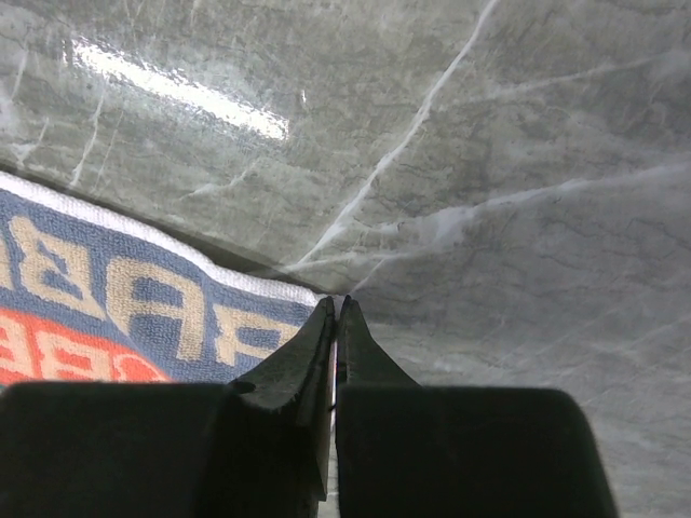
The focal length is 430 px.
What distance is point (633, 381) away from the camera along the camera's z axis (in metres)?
0.152

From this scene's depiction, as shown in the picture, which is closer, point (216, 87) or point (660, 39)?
point (660, 39)

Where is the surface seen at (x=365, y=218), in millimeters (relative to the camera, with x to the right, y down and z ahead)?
(4, -12, 132)

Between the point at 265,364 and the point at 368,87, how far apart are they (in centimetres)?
7.4

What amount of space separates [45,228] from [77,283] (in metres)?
0.024

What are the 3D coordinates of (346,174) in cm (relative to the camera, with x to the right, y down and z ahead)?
(-0.2, -2.4, 12.5)

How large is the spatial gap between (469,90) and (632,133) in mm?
43

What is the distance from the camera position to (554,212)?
121mm

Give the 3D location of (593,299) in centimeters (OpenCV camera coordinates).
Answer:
(7.7, 1.4, 13.5)

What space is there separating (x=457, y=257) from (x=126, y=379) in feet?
0.523

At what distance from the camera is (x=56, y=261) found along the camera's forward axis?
0.158 m

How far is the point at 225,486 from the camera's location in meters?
0.036

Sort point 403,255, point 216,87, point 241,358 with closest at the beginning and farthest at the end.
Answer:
point 216,87 → point 403,255 → point 241,358

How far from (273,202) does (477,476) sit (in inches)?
4.50

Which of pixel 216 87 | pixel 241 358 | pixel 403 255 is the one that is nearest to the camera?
pixel 216 87

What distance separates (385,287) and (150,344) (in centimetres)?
10.3

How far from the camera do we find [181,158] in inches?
5.12

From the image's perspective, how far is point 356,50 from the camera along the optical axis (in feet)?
0.347

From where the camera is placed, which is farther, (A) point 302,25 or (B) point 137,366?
(B) point 137,366

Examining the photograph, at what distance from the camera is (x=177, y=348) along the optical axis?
0.573ft

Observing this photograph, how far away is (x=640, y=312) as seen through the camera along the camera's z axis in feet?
0.444

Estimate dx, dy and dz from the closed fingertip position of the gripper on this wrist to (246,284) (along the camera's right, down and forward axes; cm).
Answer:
(-3.3, -0.9, 0.2)

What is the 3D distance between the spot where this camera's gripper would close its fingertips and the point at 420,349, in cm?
3.6

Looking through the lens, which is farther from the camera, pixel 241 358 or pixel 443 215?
pixel 241 358

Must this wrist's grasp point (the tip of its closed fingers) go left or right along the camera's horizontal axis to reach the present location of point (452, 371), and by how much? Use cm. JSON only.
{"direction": "right", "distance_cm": 4.3}

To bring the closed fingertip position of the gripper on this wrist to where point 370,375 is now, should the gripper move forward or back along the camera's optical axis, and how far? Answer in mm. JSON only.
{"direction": "back", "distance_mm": 67}

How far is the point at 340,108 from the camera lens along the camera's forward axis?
0.114 meters
